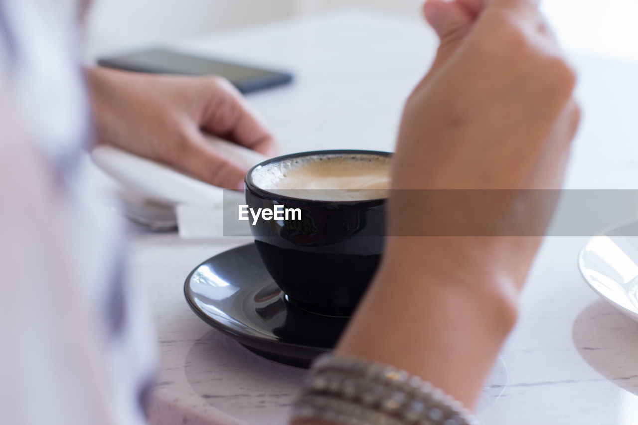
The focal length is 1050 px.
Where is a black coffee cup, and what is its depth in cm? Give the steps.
Location: (319, 242)
Edge pixels: (274, 157), (353, 309)
Size in pixels = √((353 - 274)² + (309 - 157)²) = 171 px
True size ≈ 7.6 cm
Distance from the camera = focal length · true size / size in pixels = 1050 · 7.6 / 171 = 46.7 cm
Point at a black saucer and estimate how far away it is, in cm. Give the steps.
Location: (257, 309)
Edge pixels: (194, 270), (325, 352)
Size in pixels = √((325 - 194)² + (352 - 270)²) = 155 px
True size ≈ 7.1 cm
Distance from the camera = focal length · true size / size in pixels = 1050 · 7.1 / 155 = 48.1 cm
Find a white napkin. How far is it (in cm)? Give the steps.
Location: (175, 186)
Edge pixels: (92, 160), (238, 198)
Size in pixels = √((238 - 92)² + (198 - 160)²) = 151 px
True size ≈ 9.0 cm
Distance from the camera = focal length · true size / size in pixels = 1050 · 9.0 / 151 = 62.6 cm
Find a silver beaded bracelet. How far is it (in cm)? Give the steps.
Location: (374, 396)
Edge pixels: (305, 386), (476, 419)
Size in pixels = √((476 - 305)² + (419 - 386)²) = 174 px
True size ≈ 6.3 cm
Distance from the camera = focal length · true size / size in pixels = 1050 · 6.3 / 174 = 38.0 cm
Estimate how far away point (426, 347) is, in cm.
38.8
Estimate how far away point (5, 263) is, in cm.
33.1
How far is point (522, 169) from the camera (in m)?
0.40
